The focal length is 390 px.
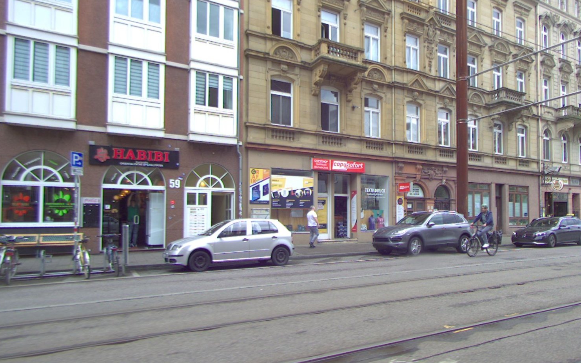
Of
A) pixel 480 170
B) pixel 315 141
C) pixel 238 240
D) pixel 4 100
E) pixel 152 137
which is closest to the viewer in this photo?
pixel 238 240

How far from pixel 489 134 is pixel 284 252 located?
18.6 m

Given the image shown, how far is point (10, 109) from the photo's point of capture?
13061 millimetres

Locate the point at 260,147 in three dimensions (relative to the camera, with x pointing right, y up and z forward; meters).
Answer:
(-1.29, 1.39, 17.13)

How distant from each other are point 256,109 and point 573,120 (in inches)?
985

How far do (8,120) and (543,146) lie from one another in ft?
102

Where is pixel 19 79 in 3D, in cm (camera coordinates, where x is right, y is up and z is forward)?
(-858, 310, 1326)

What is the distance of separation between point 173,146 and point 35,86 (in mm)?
4518

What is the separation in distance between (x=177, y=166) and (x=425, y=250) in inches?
405

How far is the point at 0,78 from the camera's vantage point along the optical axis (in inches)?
527

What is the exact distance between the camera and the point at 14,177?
1343cm

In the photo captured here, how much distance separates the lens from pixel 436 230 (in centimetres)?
1494

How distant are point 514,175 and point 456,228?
13081mm

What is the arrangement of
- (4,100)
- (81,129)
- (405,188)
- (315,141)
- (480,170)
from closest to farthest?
(4,100)
(81,129)
(315,141)
(405,188)
(480,170)

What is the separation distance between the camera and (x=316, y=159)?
18186 mm

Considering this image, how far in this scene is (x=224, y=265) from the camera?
11.2 m

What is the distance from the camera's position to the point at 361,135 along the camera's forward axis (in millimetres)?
19363

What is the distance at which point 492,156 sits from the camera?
951 inches

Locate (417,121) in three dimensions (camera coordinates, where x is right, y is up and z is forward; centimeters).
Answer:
(719, 326, 2149)

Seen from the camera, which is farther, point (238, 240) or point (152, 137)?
point (152, 137)

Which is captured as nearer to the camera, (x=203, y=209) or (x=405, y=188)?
(x=203, y=209)

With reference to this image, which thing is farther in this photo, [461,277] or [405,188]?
[405,188]

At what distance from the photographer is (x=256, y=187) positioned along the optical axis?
16946 millimetres
